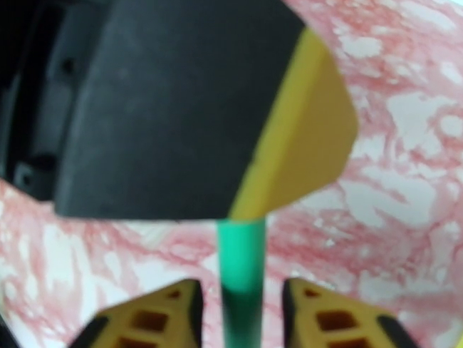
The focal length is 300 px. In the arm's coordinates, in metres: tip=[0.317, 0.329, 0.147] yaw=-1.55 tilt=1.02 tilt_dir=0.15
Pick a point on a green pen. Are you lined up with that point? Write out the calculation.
Green pen: pixel (241, 264)
Where the gripper would land if it went straight down: (252, 296)
Error right in the picture ~ 0.000 m
Error up in the picture ~ 0.010 m
Picture right, in the arm's axes = (cos(yaw), sin(yaw)) = (cos(-1.55), sin(-1.55)) = (0.021, -1.000)
Picture up, in the arm's axes = (-sin(yaw), cos(yaw)) = (1.000, 0.021)
Move = error right * picture right + error up * picture up = 0.000 * (0.021, -1.000) + 0.010 * (1.000, 0.021) = (0.010, 0.000) m
Target = tip + move = (0.317, 0.329) + (0.010, 0.000) = (0.327, 0.329) m
Length of the move = sqrt(0.010**2 + 0.000**2) = 0.010 m
Lined up (within 0.02 m)? 0.010 < 0.02, so yes
